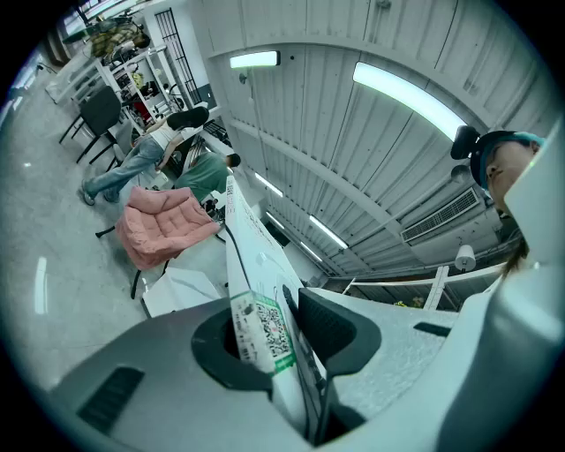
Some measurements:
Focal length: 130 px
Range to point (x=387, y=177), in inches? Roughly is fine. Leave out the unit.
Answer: 64
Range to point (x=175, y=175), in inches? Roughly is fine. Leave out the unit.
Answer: 174
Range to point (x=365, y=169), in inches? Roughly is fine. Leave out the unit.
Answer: 72
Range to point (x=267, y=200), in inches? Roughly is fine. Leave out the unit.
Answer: 225
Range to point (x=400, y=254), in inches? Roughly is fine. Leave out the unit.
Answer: 91
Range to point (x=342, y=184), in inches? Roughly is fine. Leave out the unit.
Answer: 89
